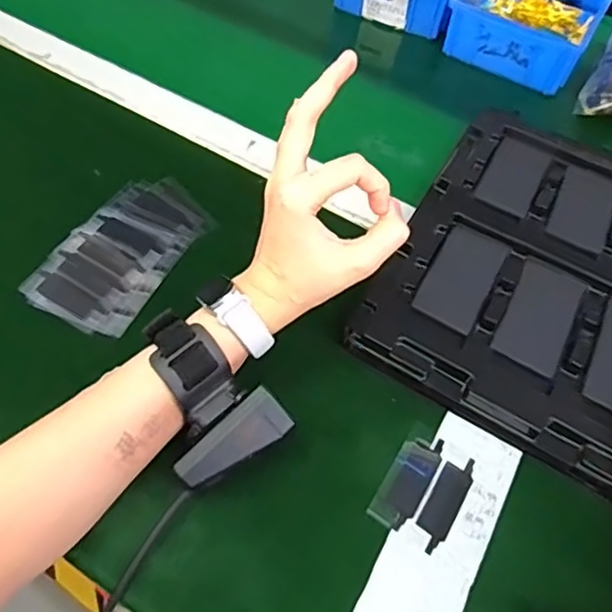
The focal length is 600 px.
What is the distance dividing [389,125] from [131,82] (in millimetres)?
262

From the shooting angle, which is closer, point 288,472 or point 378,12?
point 288,472

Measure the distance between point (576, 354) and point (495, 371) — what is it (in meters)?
0.059

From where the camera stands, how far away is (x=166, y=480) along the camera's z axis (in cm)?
37.3

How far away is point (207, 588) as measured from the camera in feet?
1.171

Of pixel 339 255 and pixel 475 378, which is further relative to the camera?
pixel 475 378

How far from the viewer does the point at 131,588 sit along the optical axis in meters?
0.353

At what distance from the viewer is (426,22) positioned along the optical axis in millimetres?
615

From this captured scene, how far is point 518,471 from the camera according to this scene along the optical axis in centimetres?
40.2

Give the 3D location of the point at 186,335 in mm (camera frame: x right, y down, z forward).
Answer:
(-70, 16, 351)

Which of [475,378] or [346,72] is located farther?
[475,378]

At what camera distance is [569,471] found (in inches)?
15.49

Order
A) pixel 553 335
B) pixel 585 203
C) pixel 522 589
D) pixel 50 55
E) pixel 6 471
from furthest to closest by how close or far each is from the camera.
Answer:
pixel 50 55, pixel 585 203, pixel 553 335, pixel 522 589, pixel 6 471

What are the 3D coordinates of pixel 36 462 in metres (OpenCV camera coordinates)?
(-0.143, 0.082, 0.327)

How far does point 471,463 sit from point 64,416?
0.250m

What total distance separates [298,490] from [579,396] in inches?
7.43

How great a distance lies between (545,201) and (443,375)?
7.29 inches

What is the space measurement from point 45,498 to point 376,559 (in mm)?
187

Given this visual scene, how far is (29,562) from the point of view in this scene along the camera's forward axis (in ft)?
1.056

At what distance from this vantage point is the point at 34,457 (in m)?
0.329

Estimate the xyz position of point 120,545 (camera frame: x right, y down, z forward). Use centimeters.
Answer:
(-10.7, 13.6, 36.2)

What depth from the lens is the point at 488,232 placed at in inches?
18.33

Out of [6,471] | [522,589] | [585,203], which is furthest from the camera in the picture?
[585,203]
